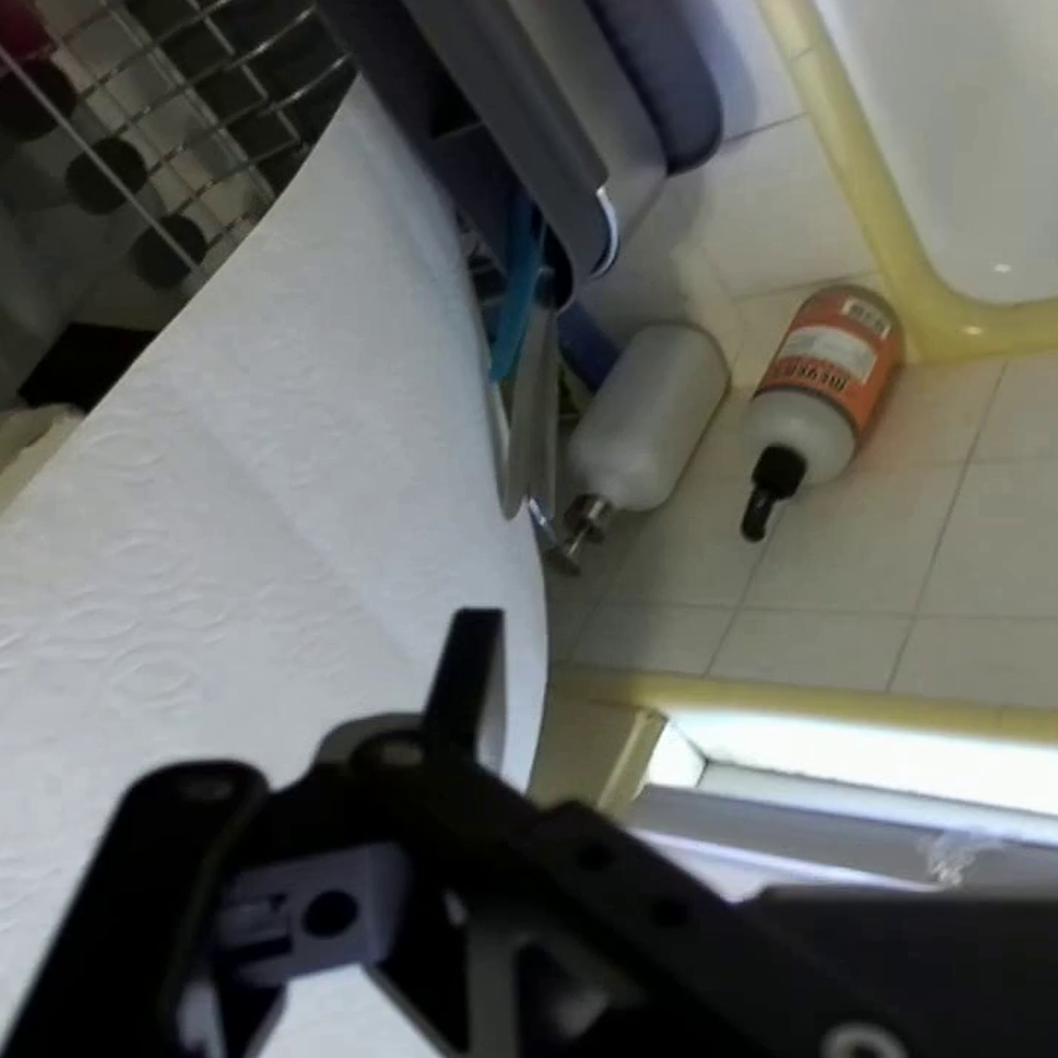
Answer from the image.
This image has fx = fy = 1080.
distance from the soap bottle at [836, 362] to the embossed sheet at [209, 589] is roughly 39.3 cm
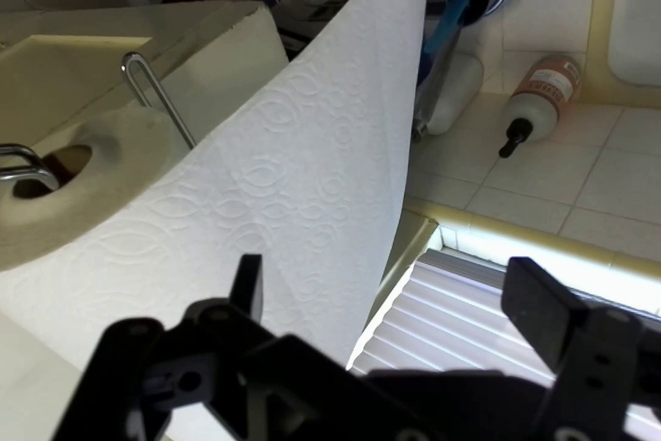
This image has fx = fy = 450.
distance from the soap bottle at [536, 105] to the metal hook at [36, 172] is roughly 56.4 cm
